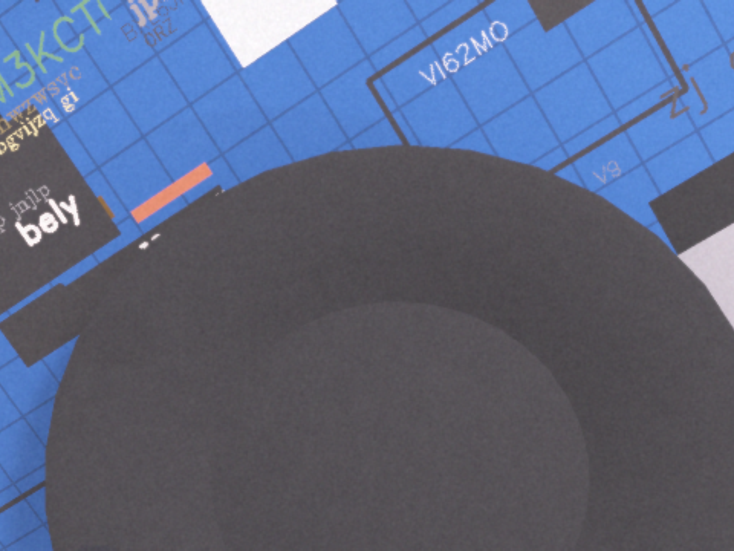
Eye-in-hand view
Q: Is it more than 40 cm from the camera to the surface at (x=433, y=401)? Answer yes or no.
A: No.
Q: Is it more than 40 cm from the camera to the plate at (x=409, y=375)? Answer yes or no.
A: No.
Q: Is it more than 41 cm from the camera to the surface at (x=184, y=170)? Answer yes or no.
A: No.
